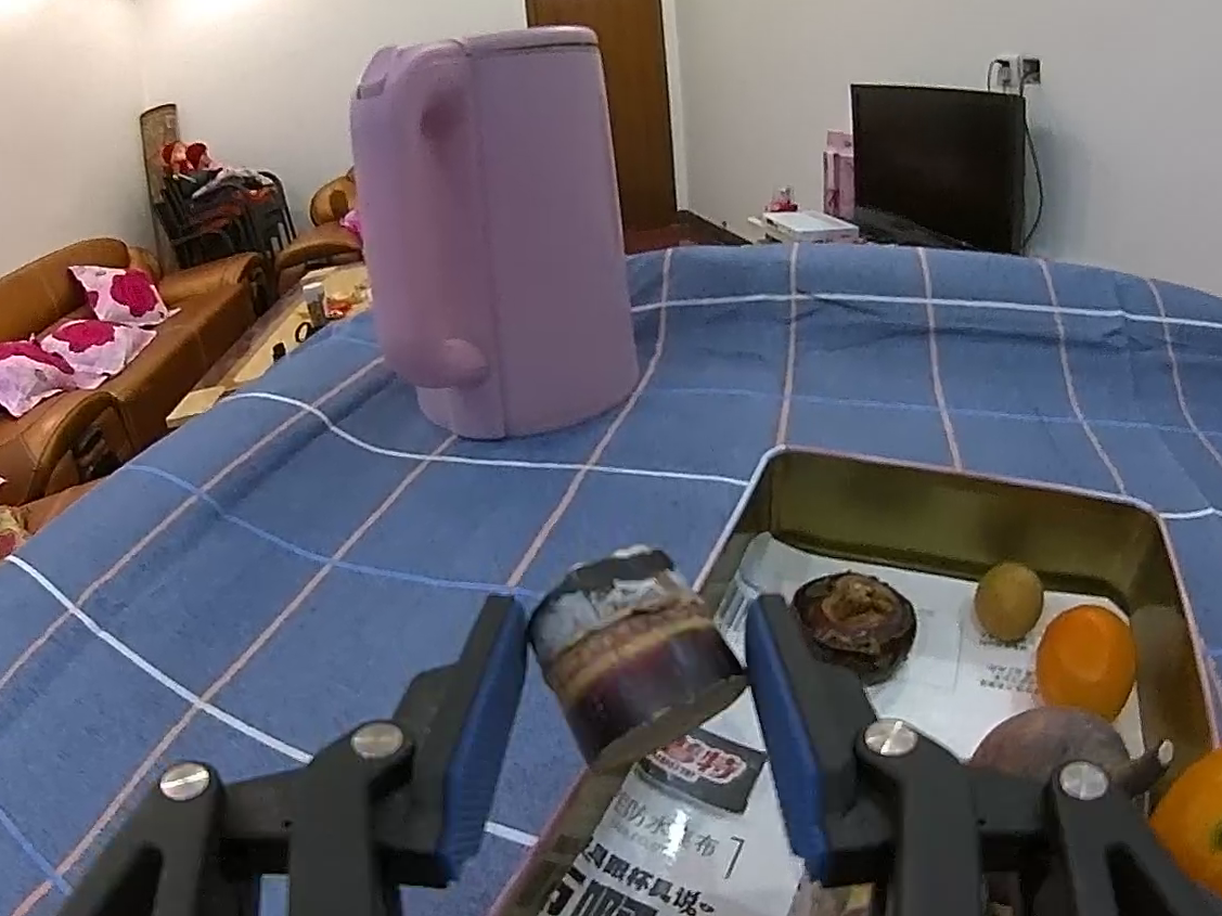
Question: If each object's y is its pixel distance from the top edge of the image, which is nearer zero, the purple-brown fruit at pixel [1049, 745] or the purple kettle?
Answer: the purple kettle

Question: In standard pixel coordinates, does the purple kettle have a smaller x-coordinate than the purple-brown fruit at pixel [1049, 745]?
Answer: yes

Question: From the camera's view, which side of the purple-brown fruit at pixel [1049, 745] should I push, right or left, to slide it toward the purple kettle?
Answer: right

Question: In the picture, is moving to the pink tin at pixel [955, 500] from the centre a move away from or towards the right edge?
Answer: towards

